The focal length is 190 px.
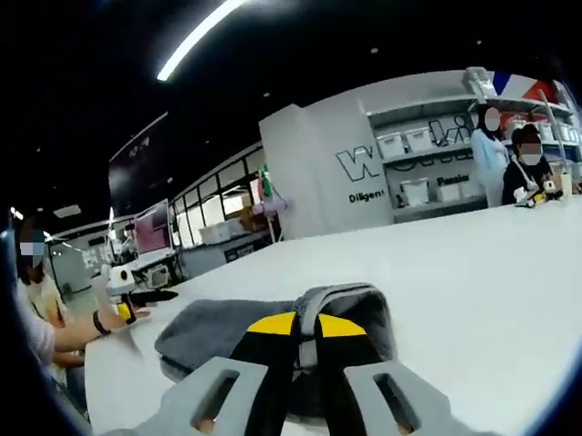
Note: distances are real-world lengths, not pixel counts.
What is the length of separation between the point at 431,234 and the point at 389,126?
2.23 m

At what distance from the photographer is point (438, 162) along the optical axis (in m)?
1.99

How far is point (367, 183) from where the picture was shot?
99.79 inches

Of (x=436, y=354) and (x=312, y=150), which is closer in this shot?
(x=436, y=354)

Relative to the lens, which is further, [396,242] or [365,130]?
[365,130]

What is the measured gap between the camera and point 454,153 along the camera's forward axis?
184.0cm

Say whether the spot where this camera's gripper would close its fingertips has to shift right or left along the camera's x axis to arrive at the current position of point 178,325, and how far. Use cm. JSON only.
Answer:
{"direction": "left", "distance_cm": 21.5}

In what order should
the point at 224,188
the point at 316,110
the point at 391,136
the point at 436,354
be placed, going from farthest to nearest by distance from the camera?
1. the point at 224,188
2. the point at 316,110
3. the point at 391,136
4. the point at 436,354

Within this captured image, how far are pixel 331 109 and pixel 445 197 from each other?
2.04m

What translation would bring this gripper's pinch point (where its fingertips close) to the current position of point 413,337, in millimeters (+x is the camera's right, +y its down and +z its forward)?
(123, 79, 51)

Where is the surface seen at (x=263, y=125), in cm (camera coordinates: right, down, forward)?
(-66.7, -170.8, 285.6)

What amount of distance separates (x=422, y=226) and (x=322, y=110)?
2609 millimetres

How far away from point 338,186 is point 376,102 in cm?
143.6

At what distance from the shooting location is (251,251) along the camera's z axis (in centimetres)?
260.1

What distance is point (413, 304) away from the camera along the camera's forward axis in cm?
24.5

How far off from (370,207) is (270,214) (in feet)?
4.59

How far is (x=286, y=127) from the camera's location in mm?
2710

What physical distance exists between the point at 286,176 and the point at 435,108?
2.34 metres

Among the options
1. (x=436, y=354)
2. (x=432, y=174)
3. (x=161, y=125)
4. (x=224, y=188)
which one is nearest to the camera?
(x=436, y=354)

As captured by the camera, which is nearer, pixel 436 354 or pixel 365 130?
pixel 436 354

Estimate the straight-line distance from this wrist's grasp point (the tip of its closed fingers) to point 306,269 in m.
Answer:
0.45

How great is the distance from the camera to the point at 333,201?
9.094 feet

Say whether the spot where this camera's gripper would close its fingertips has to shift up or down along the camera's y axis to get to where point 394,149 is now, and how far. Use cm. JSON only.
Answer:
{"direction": "up", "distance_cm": 88.7}

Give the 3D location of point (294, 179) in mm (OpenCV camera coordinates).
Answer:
(-133, -721, 2817)

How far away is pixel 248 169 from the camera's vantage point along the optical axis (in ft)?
13.19

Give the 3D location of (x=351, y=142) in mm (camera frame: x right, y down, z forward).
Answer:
(693, -1228, 2512)

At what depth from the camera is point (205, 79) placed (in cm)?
156.5
